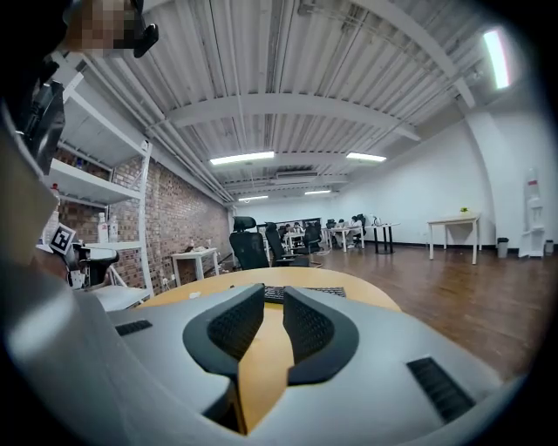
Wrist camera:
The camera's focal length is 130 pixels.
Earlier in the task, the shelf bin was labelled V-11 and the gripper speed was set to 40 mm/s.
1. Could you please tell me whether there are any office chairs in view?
Yes, there are.
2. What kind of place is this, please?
It is a large, open office or workshop space with desks and shelving.
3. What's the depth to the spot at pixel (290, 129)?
7.4 feet.
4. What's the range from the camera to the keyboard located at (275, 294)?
1.5 feet.
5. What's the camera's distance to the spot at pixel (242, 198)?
15.8 feet.
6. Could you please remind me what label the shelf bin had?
It was labelled V-11.
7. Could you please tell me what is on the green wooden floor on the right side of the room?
The floor is brown, not green; a table stands on it.
